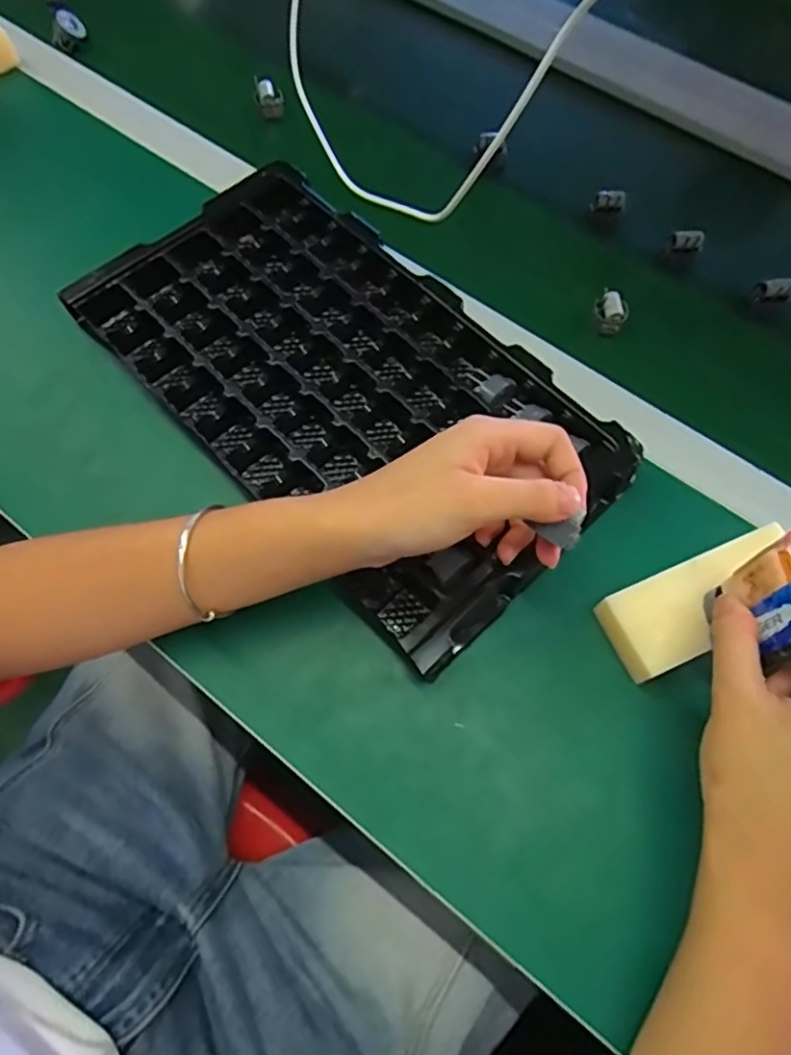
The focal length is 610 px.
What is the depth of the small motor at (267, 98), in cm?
55.6
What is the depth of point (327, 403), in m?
0.403
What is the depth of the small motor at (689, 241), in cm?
49.6
